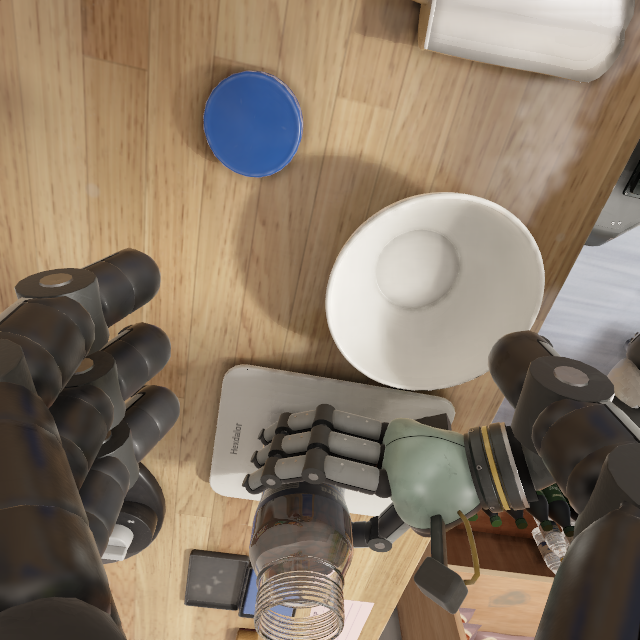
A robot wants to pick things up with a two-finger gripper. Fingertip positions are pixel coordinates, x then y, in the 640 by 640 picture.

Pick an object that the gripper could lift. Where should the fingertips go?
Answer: [[213, 66], [294, 176]]

